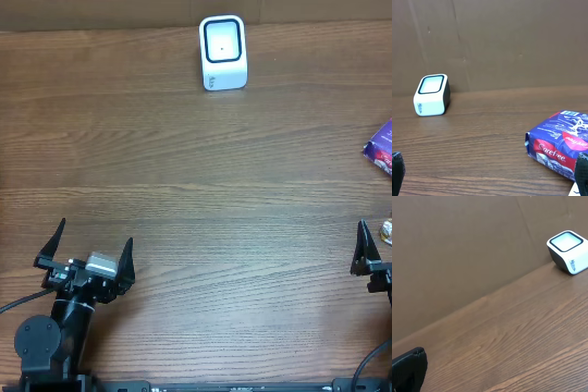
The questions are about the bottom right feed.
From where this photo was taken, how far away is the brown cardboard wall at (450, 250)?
0.600 meters
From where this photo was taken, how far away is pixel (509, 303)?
0.511 meters
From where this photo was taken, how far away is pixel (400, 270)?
0.626 meters
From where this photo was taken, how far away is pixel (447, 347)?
0.486 meters
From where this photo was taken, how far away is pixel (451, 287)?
0.653 meters
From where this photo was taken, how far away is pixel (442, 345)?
0.505 meters
